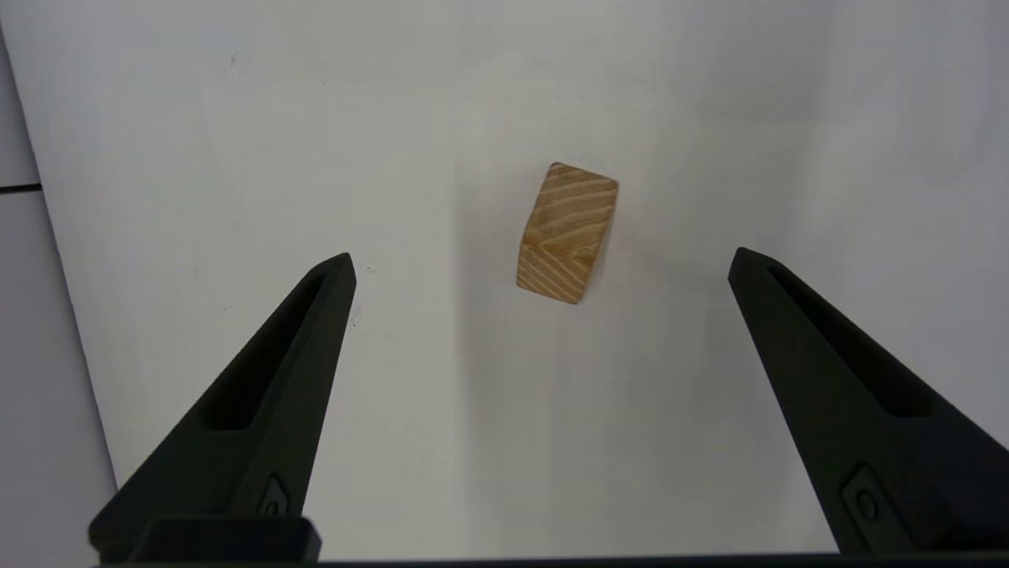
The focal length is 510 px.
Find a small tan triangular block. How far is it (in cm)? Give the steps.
Position in the image: (576, 202)
Opposite edges: (543, 294), (586, 171)
Apparent size = √((586 − 543)² + (294 − 171)²) = 130 px
Actual size ≈ 4.6 cm
Distance from the camera = focal length × actual size ÷ apparent size = 510 × 4.6 ÷ 130 = 18.0 cm
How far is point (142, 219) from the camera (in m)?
0.223
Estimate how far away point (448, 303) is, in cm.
20.3
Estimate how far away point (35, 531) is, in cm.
23.4
